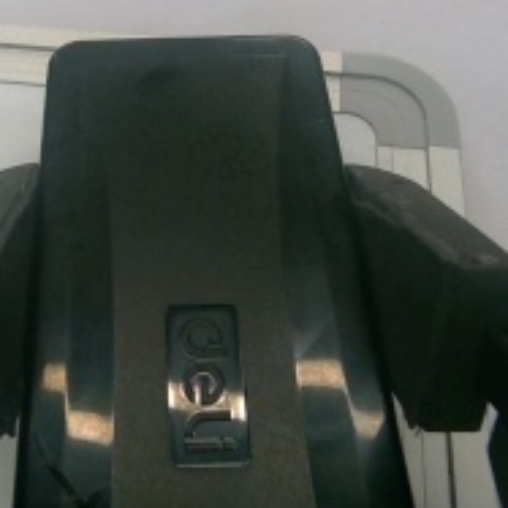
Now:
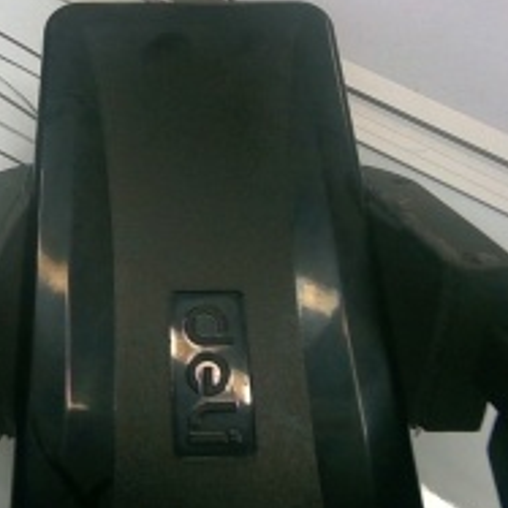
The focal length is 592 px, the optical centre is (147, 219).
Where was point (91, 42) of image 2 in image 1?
moved
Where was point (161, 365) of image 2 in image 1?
moved
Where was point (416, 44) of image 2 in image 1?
out of view
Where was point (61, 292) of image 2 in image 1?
moved
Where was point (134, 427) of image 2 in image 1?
moved
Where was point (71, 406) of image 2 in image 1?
moved
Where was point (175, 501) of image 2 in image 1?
moved
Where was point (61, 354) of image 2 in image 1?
moved
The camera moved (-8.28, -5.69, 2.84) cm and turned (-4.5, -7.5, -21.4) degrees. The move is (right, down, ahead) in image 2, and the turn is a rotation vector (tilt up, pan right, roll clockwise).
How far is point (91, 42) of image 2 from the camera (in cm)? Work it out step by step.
In image 1: it moved, so can't triangulate
Estimated depth ≈ 10.2 cm
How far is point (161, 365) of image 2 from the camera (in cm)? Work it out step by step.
In image 1: it moved, so can't triangulate
Estimated depth ≈ 7.6 cm
